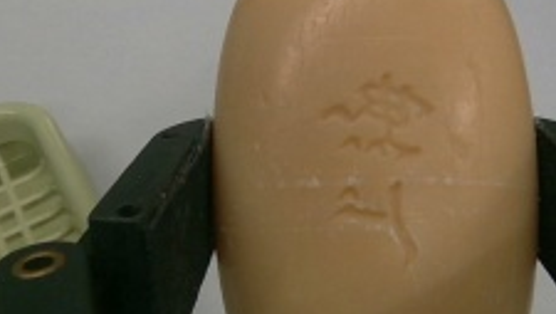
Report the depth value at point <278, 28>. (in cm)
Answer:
Approx. 8.4 cm
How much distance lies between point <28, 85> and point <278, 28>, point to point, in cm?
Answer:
Approx. 21.2 cm
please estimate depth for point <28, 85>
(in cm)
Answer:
Approx. 25.9 cm
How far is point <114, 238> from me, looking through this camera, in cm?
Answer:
Approx. 7.0 cm
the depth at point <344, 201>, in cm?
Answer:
Approx. 8.2 cm
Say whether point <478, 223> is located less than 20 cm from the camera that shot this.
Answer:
Yes
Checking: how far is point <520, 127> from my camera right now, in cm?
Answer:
Approx. 8.4 cm
